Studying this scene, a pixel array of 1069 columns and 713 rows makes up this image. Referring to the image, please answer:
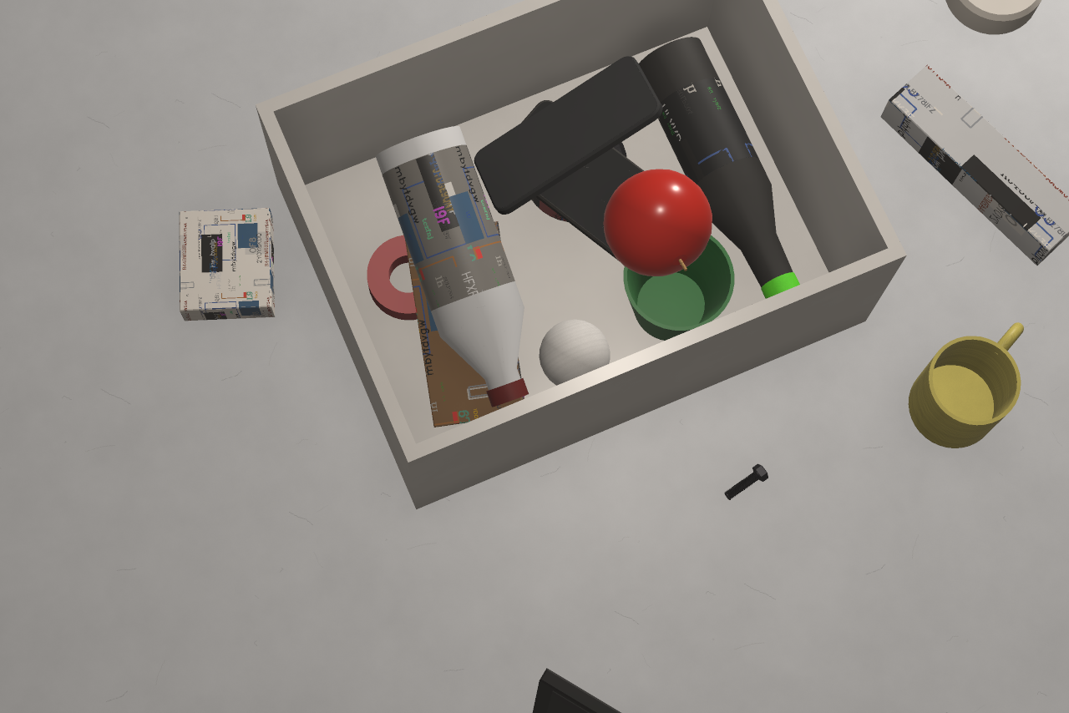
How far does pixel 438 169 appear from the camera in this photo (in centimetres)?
150.1

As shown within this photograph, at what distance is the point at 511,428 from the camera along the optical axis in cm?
148.4

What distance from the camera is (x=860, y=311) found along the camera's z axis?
1.618 metres

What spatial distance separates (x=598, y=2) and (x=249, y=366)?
40.5 cm

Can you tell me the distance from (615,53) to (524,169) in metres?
0.190

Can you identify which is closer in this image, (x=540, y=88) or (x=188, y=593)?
(x=188, y=593)

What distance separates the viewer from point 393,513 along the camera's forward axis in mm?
1609

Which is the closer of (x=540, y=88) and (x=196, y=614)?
(x=196, y=614)

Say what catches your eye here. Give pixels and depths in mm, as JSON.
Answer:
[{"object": "bottle", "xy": [458, 255], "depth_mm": 1501}]

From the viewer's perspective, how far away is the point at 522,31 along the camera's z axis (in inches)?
61.91

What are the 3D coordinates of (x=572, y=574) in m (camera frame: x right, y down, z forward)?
(0.030, 0.173, 1.599)

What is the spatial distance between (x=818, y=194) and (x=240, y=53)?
50.4cm

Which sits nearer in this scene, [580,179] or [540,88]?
[580,179]

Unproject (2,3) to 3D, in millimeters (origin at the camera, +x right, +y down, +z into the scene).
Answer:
(-453, -301, 1721)

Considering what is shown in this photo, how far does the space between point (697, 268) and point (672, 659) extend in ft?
1.035

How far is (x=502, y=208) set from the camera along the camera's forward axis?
1552mm

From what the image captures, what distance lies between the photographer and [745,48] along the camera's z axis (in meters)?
1.645

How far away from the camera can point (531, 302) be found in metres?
1.656
